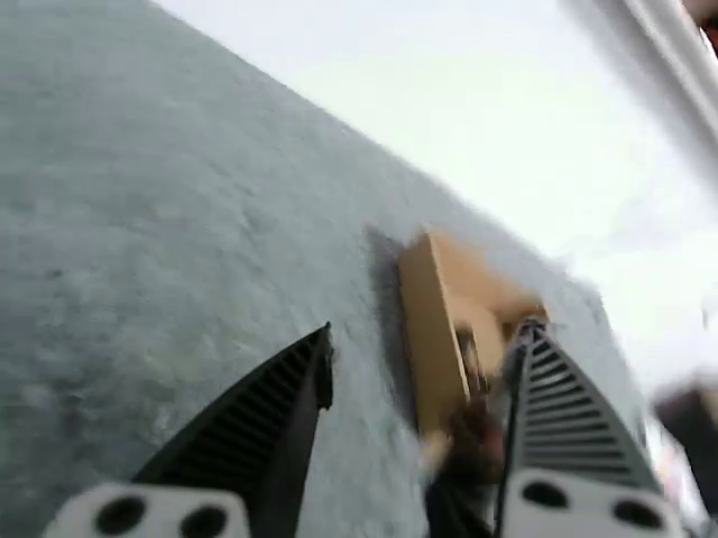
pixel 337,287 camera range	12.9 in
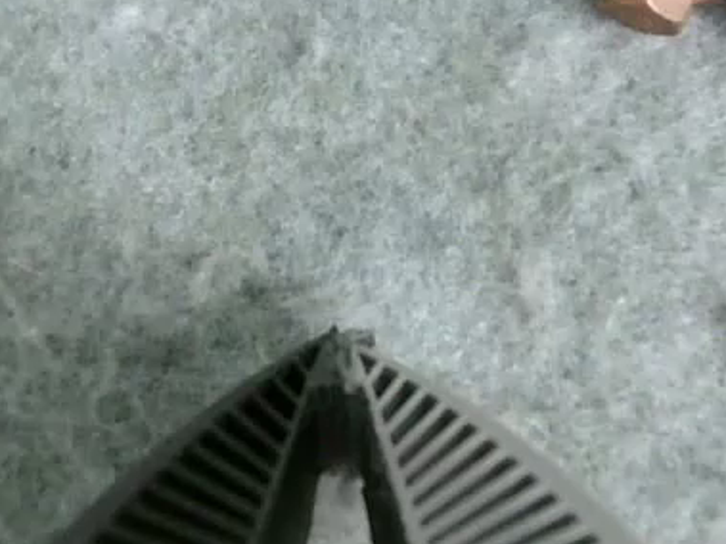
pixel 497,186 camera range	5.3 in
